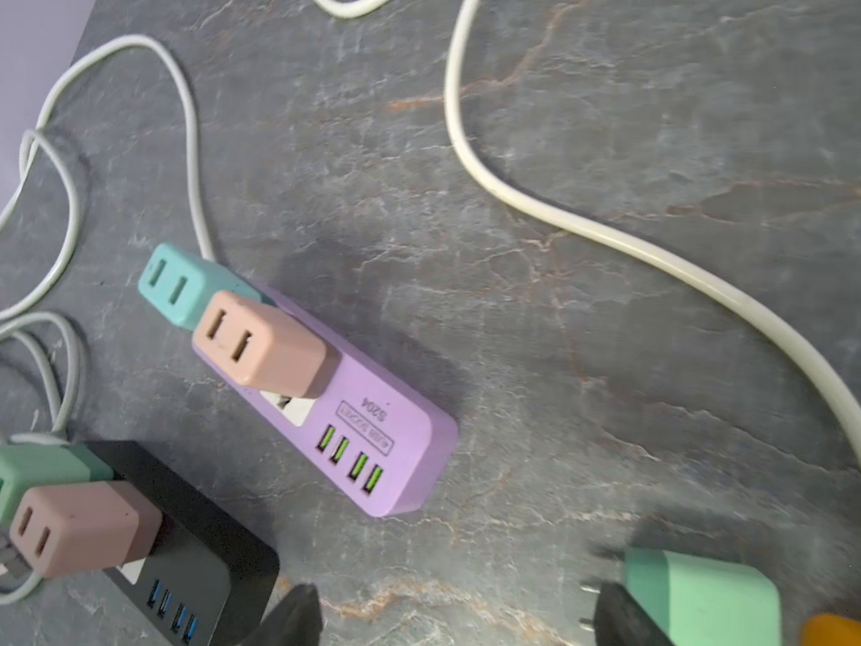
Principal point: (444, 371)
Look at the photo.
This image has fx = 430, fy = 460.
Give the black power strip's coordinates in the camera frame, in centimetres, with axes x right, y down, z forward.
(-12.7, 10.2, 21.3)

How is the teal plug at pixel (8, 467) positioned relative to the camera? Give its x, y, z in centimetres, where the axes are x right, y down, z forward.
(-22.4, 4.8, 21.4)

